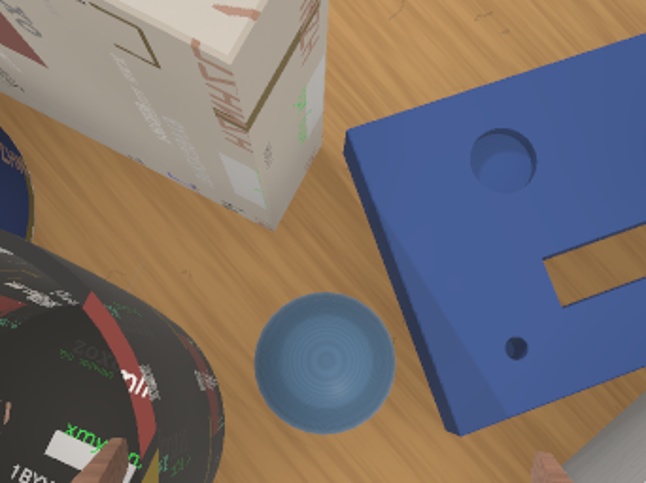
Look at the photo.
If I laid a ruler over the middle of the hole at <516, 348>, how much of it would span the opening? 7 millimetres
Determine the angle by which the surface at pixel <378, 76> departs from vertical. 90°
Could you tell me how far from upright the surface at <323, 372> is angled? 81°
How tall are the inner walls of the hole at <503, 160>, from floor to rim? 5 millimetres
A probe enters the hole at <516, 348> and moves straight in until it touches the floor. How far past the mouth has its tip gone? 13 millimetres
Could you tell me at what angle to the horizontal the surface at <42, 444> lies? 0°
